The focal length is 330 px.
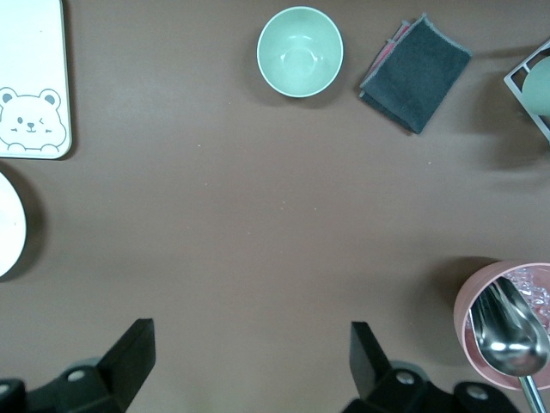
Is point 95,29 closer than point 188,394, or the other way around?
point 95,29

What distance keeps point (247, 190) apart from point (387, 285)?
28.9 cm

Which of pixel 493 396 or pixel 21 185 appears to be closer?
pixel 493 396

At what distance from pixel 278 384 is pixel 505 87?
631mm

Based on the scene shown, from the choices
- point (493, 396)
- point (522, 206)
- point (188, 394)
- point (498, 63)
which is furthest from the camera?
point (188, 394)

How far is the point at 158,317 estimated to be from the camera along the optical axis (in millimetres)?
597

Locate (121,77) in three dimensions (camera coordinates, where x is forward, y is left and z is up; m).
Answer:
(0.532, 0.251, 0.209)

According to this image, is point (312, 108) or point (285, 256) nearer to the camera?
point (312, 108)

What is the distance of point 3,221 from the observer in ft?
1.833

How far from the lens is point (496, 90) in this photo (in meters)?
0.516

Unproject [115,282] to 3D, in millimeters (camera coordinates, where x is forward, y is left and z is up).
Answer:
(589, 288, -133)

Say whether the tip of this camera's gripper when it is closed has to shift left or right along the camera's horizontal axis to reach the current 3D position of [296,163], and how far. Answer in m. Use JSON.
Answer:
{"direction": "right", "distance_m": 0.043}

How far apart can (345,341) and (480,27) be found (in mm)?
553

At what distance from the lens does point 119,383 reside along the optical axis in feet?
0.382

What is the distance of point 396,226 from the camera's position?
556mm

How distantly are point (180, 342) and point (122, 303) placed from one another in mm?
127

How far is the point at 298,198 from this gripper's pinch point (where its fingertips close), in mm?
400

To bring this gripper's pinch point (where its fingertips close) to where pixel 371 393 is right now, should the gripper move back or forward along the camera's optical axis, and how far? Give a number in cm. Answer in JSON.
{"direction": "back", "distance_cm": 6.5}

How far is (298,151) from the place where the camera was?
0.542m

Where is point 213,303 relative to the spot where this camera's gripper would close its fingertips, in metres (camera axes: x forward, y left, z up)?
(0.425, 0.102, -0.109)

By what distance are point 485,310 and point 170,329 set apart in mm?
529

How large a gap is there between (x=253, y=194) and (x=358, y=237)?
19.0 centimetres

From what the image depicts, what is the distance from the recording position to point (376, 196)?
1.801 feet

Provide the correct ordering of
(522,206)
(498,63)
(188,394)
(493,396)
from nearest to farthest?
(493,396) < (498,63) < (522,206) < (188,394)

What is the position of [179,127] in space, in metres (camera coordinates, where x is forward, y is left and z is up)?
(0.542, 0.160, 0.131)

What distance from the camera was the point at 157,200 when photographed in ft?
1.846

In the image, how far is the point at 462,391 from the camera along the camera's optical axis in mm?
97
